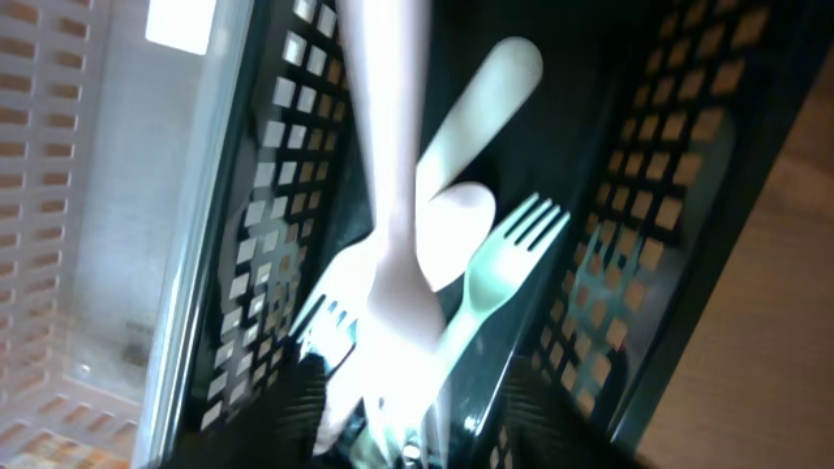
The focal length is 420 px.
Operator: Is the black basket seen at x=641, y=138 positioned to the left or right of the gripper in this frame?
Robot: right
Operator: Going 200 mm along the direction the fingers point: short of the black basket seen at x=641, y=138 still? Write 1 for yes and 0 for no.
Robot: 0
